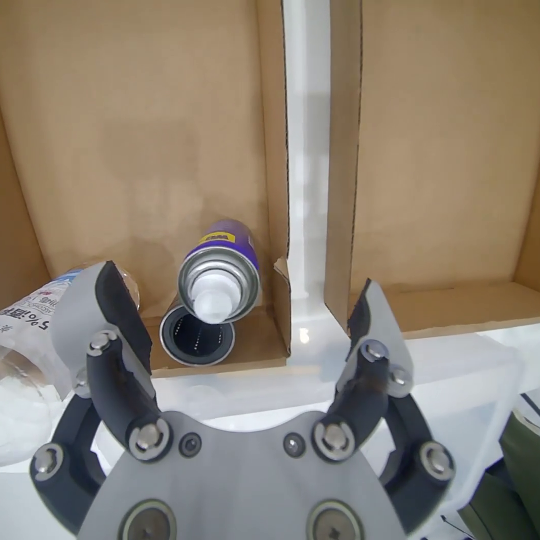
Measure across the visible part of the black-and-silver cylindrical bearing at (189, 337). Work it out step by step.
Actual size: about 5.0 cm
Edge pixels: (160, 326), (230, 352)
Apparent size = sqrt((230 - 160)^2 + (352 - 326)^2) = 75 px
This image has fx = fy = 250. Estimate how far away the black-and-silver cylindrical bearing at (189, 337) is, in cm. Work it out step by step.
Depth = focal length * actual size / apparent size = 250 * 5.0 / 75 = 16.7 cm
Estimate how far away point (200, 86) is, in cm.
17.3
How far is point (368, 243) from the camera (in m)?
0.22
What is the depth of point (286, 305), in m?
0.17
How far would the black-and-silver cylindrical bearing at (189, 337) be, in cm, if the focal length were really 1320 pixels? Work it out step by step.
Depth = focal length * actual size / apparent size = 1320 * 5.0 / 75 = 88.0 cm
